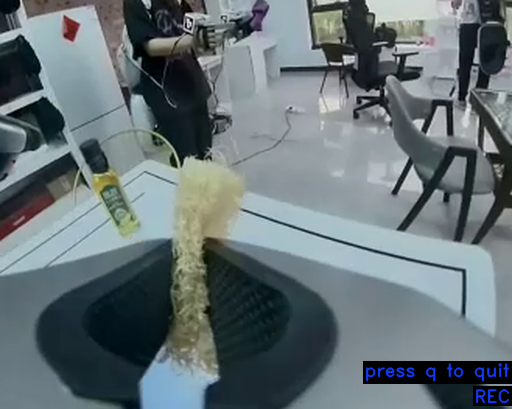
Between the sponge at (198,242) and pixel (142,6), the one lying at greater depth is pixel (142,6).
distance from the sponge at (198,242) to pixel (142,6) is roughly 1.13 m
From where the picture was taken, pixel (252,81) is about 3.04 m away.
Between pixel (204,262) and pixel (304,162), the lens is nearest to pixel (204,262).
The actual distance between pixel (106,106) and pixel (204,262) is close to 1.89 m.
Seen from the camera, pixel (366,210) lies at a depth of 1.49 m.
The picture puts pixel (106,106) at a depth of 1.45 m.
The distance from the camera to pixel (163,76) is 0.91 m.
